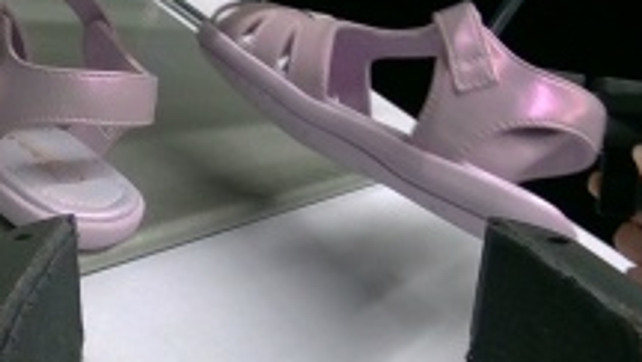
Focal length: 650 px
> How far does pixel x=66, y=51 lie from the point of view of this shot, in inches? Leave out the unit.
14.1
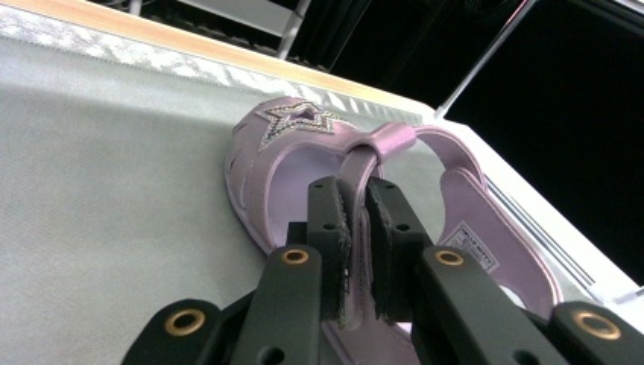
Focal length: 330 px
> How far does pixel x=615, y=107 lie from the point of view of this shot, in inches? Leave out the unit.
35.6
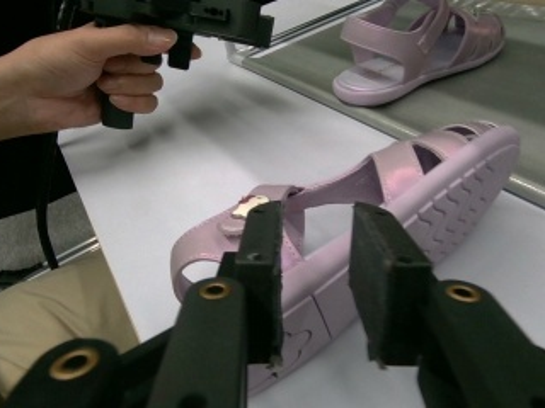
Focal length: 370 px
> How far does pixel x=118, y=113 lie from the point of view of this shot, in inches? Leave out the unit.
12.0
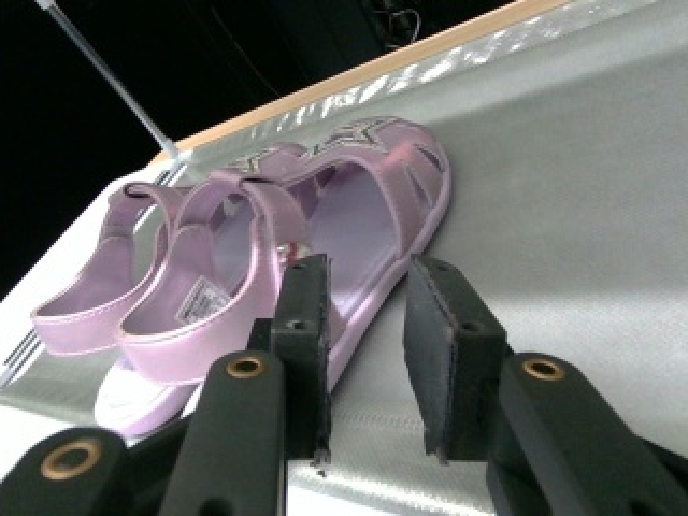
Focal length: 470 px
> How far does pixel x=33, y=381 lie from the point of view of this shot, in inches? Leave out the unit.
11.4
